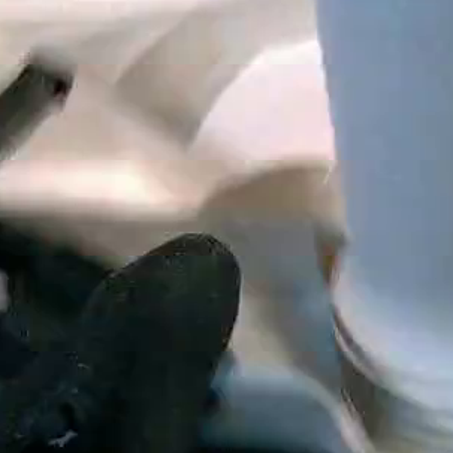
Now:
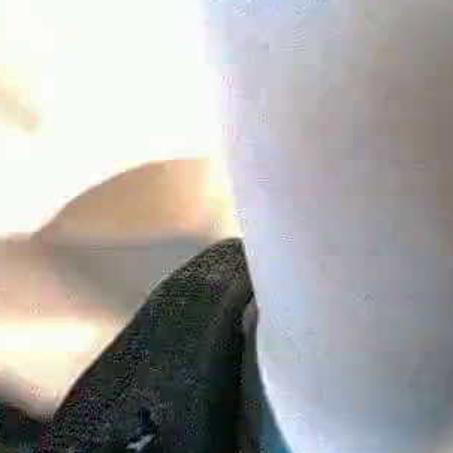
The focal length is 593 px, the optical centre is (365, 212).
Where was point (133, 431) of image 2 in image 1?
[52, 427]
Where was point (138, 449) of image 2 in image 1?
[54, 444]
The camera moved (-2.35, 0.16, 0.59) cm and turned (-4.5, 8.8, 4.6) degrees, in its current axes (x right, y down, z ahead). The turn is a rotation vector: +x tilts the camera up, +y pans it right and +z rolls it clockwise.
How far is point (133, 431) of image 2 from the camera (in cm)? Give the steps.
Match in image 1: (52, 427)
Lens distortion: small
Without the rotation = (52, 427) rotated by (4.5, -8.8, -4.6) degrees = (-46, 423)
Parallax in x = -46 - 133 = -179 px
Pixels from centre = -46 - 365 = -411 px
Depth = (focal length * move right - pixels from centre * move ahead) / parallax = (593 * (-2.35) - (-411) * 0.59) / (-179) = (-1393.55 - (-242.49)) / (-179) = -1151.06 / (-179) = 6.4 cm
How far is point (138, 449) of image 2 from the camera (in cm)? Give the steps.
Match in image 1: (54, 444)
Lens distortion: small
Without the rotation = (54, 444) rotated by (4.5, -8.8, -4.6) degrees = (-41, 440)
Parallax in x = -41 - 138 = -179 px
Pixels from centre = -41 - 365 = -406 px
Depth = (focal length * move right - pixels from centre * move ahead) / parallax = (593 * (-2.35) - (-406) * 0.59) / (-179) = (-1393.55 - (-239.54)) / (-179) = -1154.01 / (-179) = 6.4 cm
